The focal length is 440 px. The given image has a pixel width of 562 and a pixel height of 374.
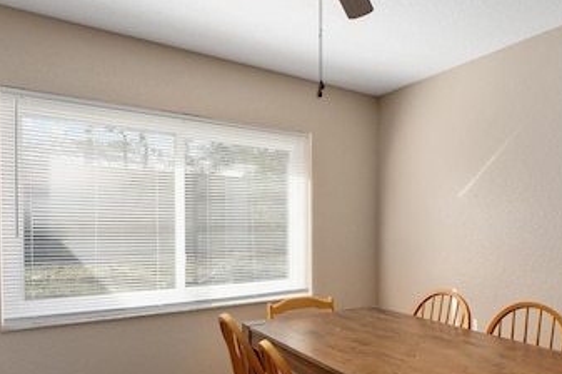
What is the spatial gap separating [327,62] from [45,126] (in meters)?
1.78

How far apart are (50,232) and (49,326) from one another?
1.73 ft

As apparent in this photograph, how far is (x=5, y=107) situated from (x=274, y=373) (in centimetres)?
223

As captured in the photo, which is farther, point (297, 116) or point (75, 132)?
point (297, 116)

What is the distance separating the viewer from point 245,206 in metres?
3.45

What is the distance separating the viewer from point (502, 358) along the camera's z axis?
152 cm

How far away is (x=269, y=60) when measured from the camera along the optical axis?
3.31 metres

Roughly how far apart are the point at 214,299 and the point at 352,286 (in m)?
1.19

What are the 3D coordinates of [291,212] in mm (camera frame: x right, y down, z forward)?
(109, 222, 3620)

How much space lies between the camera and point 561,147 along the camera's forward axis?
232 centimetres

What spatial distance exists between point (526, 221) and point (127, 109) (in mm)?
2581

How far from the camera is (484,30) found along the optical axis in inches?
101

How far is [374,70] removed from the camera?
3.35 m

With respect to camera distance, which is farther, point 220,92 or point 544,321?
point 220,92

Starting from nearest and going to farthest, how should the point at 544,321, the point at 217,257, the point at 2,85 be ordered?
the point at 544,321
the point at 2,85
the point at 217,257

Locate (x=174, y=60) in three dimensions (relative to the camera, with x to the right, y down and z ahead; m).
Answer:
(-0.65, -0.80, 3.20)

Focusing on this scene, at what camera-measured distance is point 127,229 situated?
9.89 feet

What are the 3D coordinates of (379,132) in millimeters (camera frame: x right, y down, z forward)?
(909, -481, 3938)

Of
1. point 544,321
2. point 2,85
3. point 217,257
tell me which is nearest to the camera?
point 544,321

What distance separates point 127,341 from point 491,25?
290 centimetres

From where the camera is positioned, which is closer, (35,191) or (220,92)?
(35,191)

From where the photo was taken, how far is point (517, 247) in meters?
2.53

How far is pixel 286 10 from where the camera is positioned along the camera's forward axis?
2558 millimetres
